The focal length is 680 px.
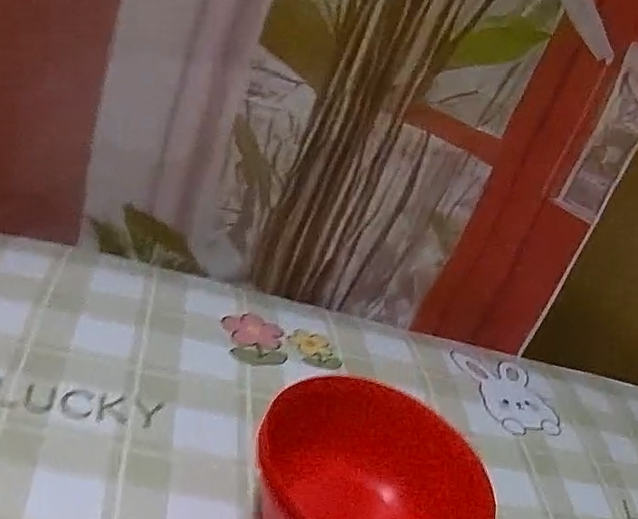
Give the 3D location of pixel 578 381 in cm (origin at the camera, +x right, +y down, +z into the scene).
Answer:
(22.7, 9.8, 55.2)

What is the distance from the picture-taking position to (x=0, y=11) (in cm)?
38.1

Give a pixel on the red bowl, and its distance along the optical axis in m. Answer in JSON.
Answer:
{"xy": [373, 482], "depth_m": 0.337}

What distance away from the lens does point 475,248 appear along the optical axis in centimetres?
52.9

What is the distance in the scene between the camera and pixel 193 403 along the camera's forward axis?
36.2 cm

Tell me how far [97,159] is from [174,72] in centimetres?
8.7

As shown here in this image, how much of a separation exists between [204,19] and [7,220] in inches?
8.50

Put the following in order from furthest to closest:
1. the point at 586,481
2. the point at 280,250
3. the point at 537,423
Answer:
the point at 280,250
the point at 537,423
the point at 586,481

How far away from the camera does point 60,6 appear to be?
15.31 inches

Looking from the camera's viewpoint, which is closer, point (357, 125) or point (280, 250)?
point (357, 125)

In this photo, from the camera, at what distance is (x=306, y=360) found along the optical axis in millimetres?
434

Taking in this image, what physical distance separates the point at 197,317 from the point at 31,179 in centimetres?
16.9

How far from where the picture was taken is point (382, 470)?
0.339 m

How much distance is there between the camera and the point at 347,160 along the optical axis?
1.604 feet

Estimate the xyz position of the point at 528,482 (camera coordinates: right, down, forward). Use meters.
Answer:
(0.138, 0.140, 0.409)

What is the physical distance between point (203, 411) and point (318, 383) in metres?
0.076

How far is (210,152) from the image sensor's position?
472 millimetres

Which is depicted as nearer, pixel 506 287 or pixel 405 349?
pixel 405 349
